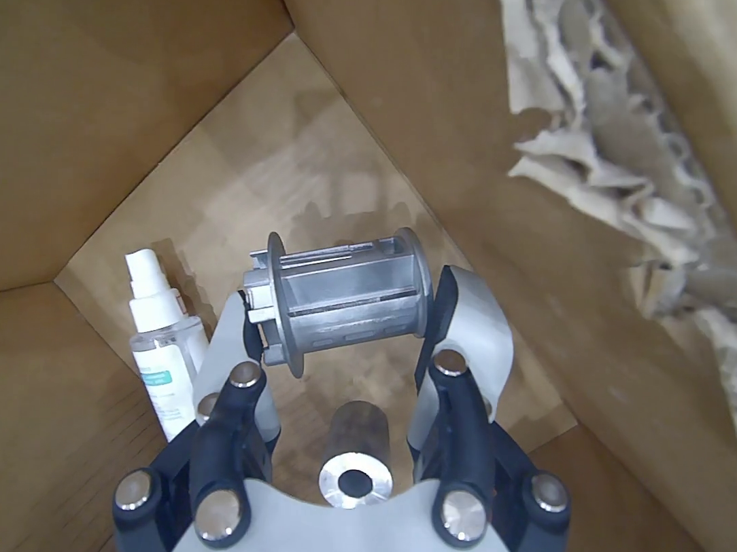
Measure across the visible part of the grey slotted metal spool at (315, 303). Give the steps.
Physical size: about 6.1 cm
Endpoints: (245, 306), (431, 300)
Size in pixels = sqrt((431 - 245)^2 + (306 - 300)^2) = 186 px
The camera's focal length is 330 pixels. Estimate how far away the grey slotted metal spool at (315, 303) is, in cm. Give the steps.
Distance = focal length * physical size / size in pixels = 330 * 6.1 / 186 = 10.8 cm
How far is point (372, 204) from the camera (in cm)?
19.0
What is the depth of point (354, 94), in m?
0.157
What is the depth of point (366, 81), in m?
0.122
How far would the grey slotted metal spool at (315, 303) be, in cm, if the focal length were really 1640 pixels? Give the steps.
Distance = focal length * physical size / size in pixels = 1640 * 6.1 / 186 = 53.8 cm
